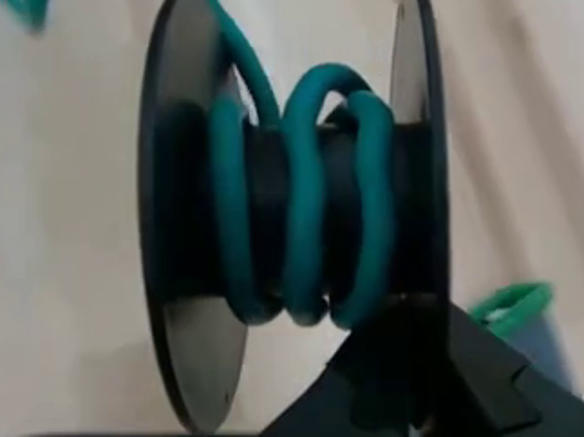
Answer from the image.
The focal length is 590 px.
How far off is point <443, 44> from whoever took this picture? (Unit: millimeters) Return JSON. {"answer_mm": 258}
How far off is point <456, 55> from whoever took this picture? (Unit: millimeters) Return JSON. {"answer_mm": 257}
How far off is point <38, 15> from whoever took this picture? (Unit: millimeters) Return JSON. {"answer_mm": 226}
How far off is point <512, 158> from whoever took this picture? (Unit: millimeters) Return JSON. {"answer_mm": 246}
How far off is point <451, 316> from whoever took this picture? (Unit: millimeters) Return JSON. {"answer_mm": 88}
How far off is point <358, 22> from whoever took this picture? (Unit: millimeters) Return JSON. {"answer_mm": 253}
